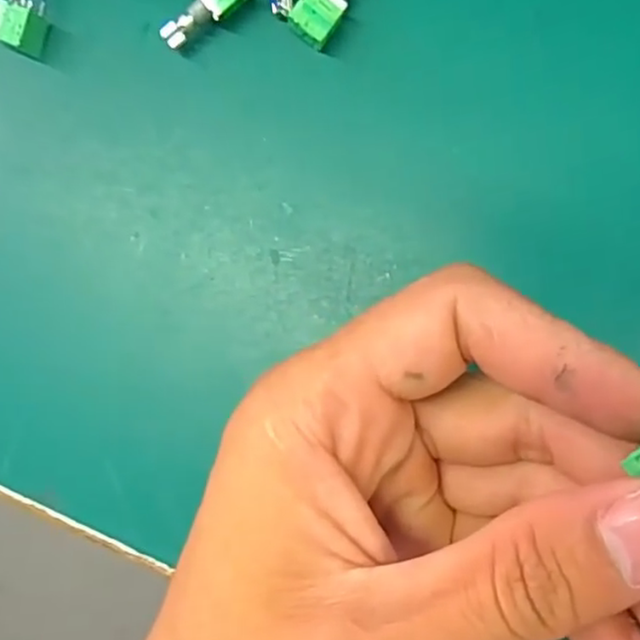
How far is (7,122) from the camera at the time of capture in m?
0.708

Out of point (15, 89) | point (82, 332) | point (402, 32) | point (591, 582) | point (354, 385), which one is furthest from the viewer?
point (82, 332)

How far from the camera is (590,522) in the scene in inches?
4.14

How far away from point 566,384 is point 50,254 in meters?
0.736

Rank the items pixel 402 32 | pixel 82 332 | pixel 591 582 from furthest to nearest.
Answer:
pixel 82 332 > pixel 402 32 > pixel 591 582

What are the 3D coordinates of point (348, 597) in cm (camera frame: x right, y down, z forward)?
(0.6, 5.0, 11.5)

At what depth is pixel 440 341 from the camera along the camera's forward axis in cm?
12.3

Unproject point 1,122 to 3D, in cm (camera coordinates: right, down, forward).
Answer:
(-32.2, -20.0, 70.2)

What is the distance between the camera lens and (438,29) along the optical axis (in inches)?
7.47

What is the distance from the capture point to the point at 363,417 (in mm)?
124

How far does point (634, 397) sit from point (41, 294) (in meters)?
0.741

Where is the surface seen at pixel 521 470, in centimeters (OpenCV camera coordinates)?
(4.5, 3.4, 13.8)

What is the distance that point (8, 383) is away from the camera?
0.732 metres

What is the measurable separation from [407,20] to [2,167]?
63.0 cm

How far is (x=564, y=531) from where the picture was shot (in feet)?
0.347

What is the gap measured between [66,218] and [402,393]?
727 millimetres

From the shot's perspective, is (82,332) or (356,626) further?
(82,332)

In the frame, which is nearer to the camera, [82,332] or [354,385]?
[354,385]

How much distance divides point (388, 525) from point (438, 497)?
13 mm

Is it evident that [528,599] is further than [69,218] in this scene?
No

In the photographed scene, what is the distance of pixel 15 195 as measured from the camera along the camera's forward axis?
72.7 cm

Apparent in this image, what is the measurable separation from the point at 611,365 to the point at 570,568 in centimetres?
3.6

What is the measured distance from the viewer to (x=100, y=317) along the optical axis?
81.2cm
